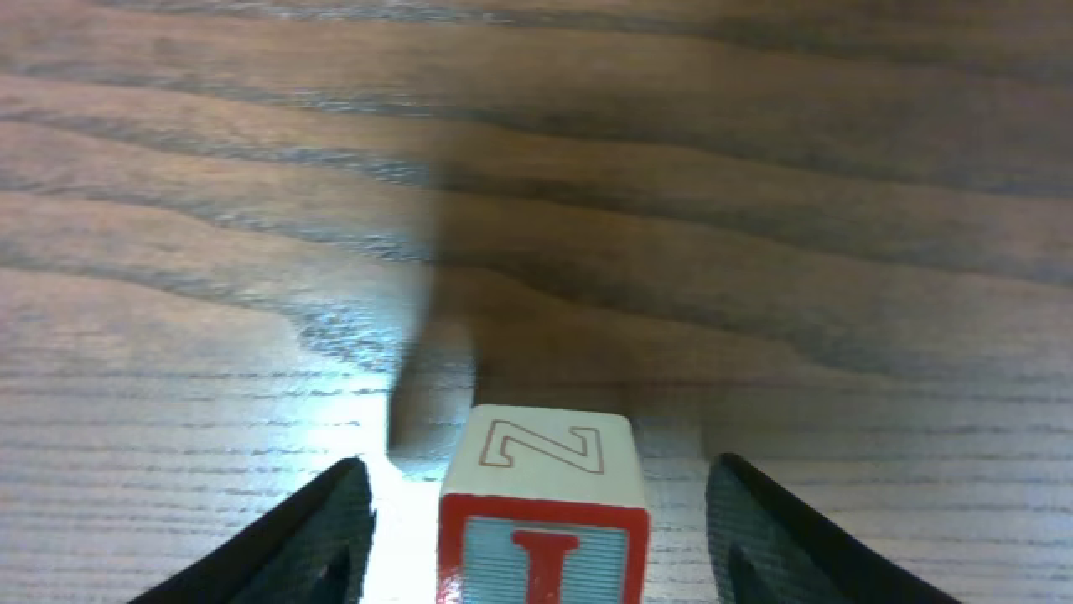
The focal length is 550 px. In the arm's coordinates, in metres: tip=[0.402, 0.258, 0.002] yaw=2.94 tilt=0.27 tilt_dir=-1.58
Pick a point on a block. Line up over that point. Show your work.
Block: pixel (545, 522)
Where the gripper would land: (530, 499)
Gap right in the image ~ 0.003 m
Gap up in the image ~ 0.009 m (measured in the arm's xy plane; from this camera angle, the point appears below the landing spot)
Image right, in the arm's axes = (cos(yaw), sin(yaw)) = (cos(2.94), sin(2.94)) = (-0.980, 0.200)
Image up, in the arm's axes = (-sin(yaw), cos(yaw)) = (-0.200, -0.980)
Move = gap right * image right + gap up * image up = 0.003 * (-0.980, 0.200) + 0.009 * (-0.200, -0.980) = (-0.005, -0.008) m
Target = tip + move = (0.402, 0.258) + (-0.005, -0.008) = (0.397, 0.250) m
Distance to move = sqrt((-0.005)**2 + (-0.008)**2) = 0.009 m
Lined up to begin with (within 0.02 m)? 0.009 < 0.02, so yes
